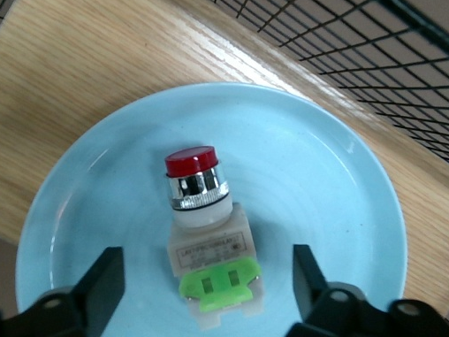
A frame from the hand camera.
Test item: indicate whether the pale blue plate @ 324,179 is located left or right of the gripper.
right
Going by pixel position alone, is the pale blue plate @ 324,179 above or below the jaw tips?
above
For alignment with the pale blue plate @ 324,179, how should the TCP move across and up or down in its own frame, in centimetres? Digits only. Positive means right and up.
6.0, 3.4
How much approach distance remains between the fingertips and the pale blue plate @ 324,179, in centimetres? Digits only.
2.0
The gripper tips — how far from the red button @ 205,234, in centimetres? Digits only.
2.0
